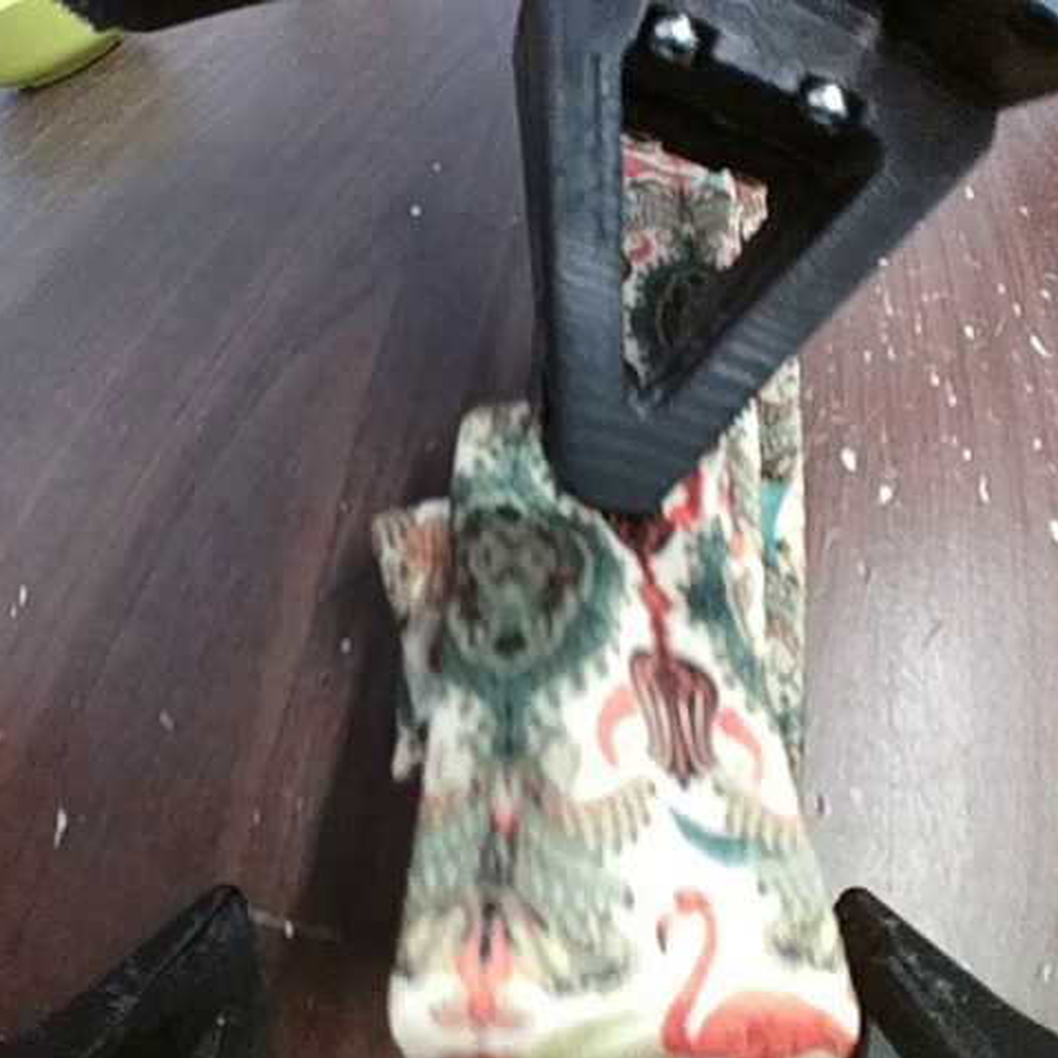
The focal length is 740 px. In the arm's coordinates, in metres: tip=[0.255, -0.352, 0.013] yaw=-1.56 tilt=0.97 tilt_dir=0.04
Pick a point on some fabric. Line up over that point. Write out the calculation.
Fabric: pixel (618, 897)
Where the gripper would land: (540, 939)
Gap right in the image ≈ 0.009 m
Gap up in the image ≈ 0.003 m
Image right, in the arm's axes = (cos(yaw), sin(yaw)) = (cos(-1.56), sin(-1.56)) = (0.011, -1.000)
Image up, in the arm's axes = (-sin(yaw), cos(yaw)) = (1.000, 0.011)
Move = gap right × image right + gap up × image up = 0.009 × (0.011, -1.000) + 0.003 × (1.000, 0.011) = (0.003, -0.009) m
New position = tip + move = (0.255, -0.352) + (0.003, -0.009) = (0.258, -0.361) m
Length of the move = √(0.003² + (-0.009)²) = 0.009 m
Already lined up (within 0.02 m)? 0.009 < 0.02, so yes
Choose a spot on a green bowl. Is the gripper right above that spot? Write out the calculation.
Green bowl: pixel (9, 43)
Where the gripper would land: (540, 939)
Gap right in the image ≈ -0.230 m
Gap up in the image ≈ 0.296 m
Image right, in the arm's axes = (cos(yaw), sin(yaw)) = (cos(-1.56), sin(-1.56)) = (0.011, -1.000)
Image up, in the arm's axes = (-sin(yaw), cos(yaw)) = (1.000, 0.011)
Move = gap right × image right + gap up × image up = -0.230 × (0.011, -1.000) + 0.296 × (1.000, 0.011) = (0.293, 0.233) m
New position = tip + move = (0.255, -0.352) + (0.293, 0.233) = (0.548, -0.119) m
Length of the move = √(0.293² + 0.233²) = 0.374 m
Lined up (within 0.02 m)? 0.374 ≥ 0.02, so no
